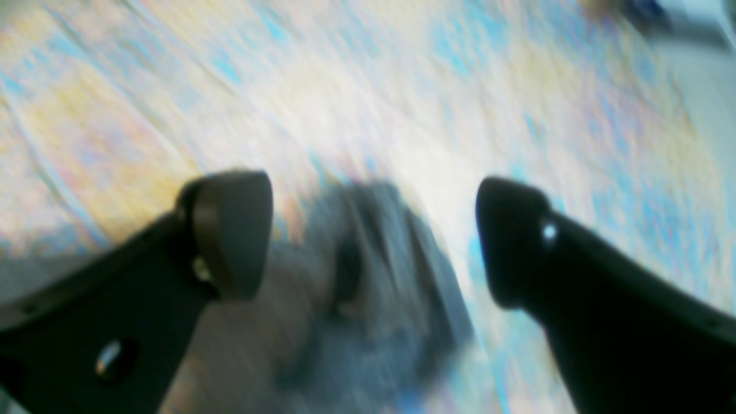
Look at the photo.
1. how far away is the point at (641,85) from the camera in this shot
0.321 meters
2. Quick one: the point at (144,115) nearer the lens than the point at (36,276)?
no
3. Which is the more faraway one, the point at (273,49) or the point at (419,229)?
the point at (273,49)
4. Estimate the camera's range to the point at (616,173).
0.284 meters
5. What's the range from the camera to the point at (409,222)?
0.265 meters
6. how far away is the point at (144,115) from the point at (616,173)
0.445 meters
